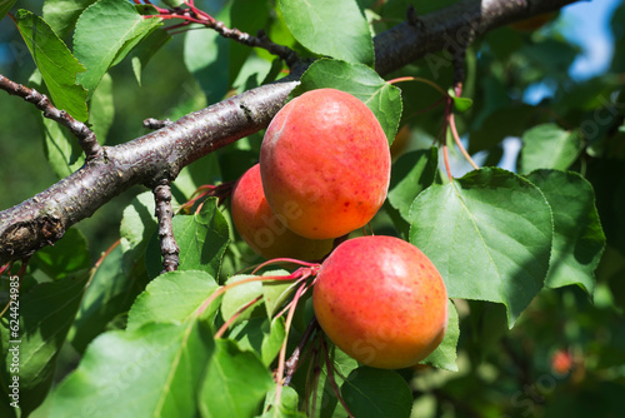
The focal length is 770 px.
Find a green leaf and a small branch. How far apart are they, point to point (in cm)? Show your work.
Green leaf: at (486, 237), depth ≈ 28.4 cm
Small branch: at (166, 227), depth ≈ 28.4 cm
Offset in the image plane ≈ 11.8 cm
Depth offset = 28.4 - 28.4 = 0.0 cm
Total distance = √(offset in the image plane² + depth offset²) = √(11.8² + 0.0²) = 11.8 cm
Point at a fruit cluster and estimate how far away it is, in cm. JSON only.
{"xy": [328, 207], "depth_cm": 25.9}
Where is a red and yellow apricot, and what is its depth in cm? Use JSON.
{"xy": [325, 164], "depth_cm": 25.5}
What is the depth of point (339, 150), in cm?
25.6
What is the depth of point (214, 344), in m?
0.229
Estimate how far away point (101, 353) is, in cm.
22.8
